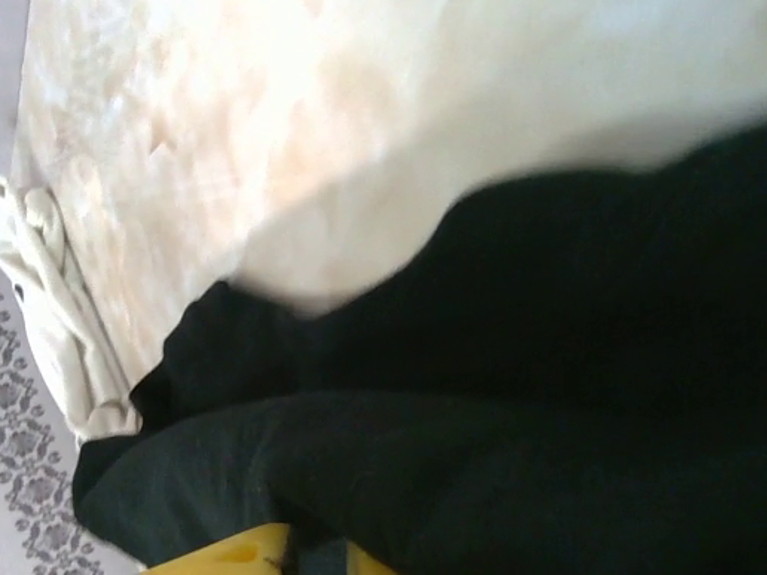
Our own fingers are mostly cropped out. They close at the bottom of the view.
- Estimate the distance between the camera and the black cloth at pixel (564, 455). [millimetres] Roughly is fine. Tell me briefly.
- Looks like 72 millimeters.
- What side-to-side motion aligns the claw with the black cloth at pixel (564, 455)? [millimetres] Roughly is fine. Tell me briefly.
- My estimate is 30 millimeters right.
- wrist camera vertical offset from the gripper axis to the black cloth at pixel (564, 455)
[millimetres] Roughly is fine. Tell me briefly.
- Nudge it 27 millimeters up.
